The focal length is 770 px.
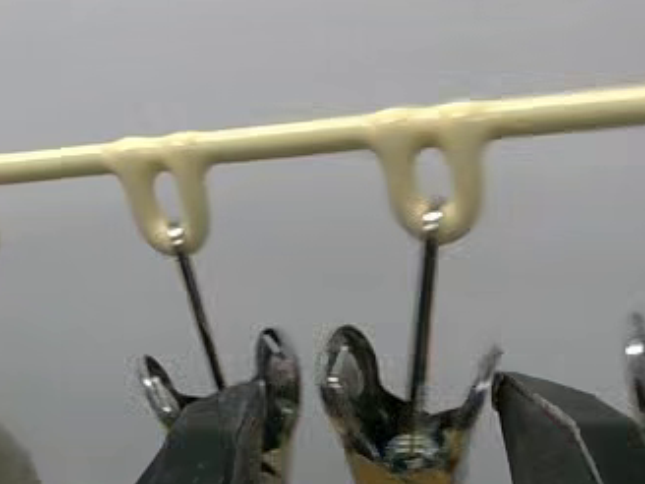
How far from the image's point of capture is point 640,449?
76mm

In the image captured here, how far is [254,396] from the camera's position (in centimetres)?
9.4

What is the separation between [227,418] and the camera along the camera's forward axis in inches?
3.32

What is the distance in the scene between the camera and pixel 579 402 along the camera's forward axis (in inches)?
3.55

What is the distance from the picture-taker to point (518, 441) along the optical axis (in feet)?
0.320
